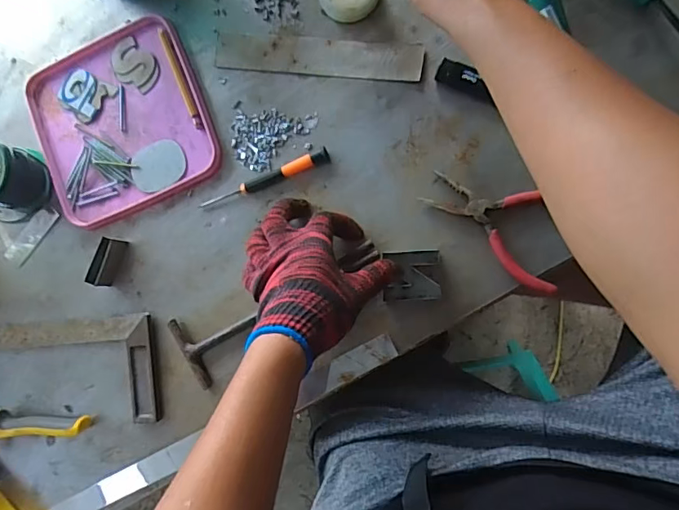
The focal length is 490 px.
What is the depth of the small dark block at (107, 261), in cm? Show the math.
Edge pixels: (116, 239), (96, 286)
Real size across the line of sight ≈ 5.4 cm
Apparent size = √((116 − 96)² + (286 − 239)²) = 51 px
Distance from the camera = focal length × real size ÷ apparent size = 490 × 5.4 ÷ 51 = 51.9 cm
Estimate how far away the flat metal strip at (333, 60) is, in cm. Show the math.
Edge pixels: (215, 50), (424, 64)
Real size across the line of sight ≈ 21.3 cm
Apparent size = √((424 − 215)² + (64 − 50)²) = 209 px
Distance from the camera = focal length × real size ÷ apparent size = 490 × 21.3 ÷ 209 = 49.9 cm
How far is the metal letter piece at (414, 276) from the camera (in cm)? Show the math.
Edge pixels: (383, 291), (441, 291)
Real size across the line of sight ≈ 5.6 cm
Apparent size = 441 − 383 = 58 px
Distance from the camera = focal length × real size ÷ apparent size = 490 × 5.6 ÷ 58 = 47.3 cm
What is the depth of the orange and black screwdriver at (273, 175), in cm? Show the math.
Edge pixels: (201, 207), (329, 153)
Real size across the line of sight ≈ 14.1 cm
Apparent size = √((329 − 201)² + (207 − 153)²) = 139 px
Distance from the camera = focal length × real size ÷ apparent size = 490 × 14.1 ÷ 139 = 49.7 cm
